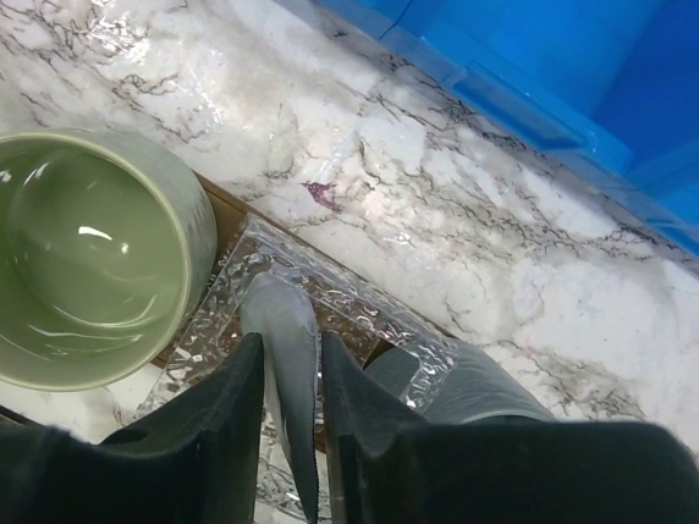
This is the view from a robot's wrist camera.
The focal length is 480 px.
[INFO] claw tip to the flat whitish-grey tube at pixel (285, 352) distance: 0.9 in
